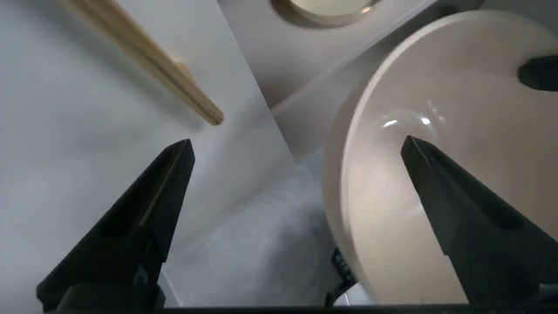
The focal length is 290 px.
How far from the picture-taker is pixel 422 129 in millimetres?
189

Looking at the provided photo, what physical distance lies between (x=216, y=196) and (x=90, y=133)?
0.967 ft

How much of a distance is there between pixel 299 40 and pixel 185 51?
9.12 inches

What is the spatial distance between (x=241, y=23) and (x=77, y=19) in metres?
0.286

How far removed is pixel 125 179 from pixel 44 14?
16.1 cm

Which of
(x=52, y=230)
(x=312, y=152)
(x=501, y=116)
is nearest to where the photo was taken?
(x=501, y=116)

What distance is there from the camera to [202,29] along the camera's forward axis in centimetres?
16.6

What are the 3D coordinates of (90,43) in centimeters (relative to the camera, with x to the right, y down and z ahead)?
(-8.6, -5.4, 12.9)

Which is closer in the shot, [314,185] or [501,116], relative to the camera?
[501,116]

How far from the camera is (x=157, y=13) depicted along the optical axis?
0.459 feet

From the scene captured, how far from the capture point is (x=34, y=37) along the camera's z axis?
11.4 centimetres

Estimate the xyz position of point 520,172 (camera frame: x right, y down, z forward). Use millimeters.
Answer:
(143, 7, 167)

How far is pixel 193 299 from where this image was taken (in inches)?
27.85

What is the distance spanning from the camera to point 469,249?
3.34 inches

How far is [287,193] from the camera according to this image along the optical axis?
71.8cm

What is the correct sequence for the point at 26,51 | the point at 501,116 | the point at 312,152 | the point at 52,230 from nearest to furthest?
1. the point at 26,51
2. the point at 501,116
3. the point at 52,230
4. the point at 312,152

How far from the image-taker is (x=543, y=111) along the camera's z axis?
154 mm

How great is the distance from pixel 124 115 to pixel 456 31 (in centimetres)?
19.3

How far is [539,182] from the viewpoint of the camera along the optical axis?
0.524 ft

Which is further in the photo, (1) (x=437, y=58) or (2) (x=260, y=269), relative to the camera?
(2) (x=260, y=269)

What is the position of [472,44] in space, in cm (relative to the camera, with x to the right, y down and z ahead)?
(9.9, -5.9, 14.3)

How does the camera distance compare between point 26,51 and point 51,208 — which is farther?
point 51,208

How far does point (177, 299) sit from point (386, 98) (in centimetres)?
72.8
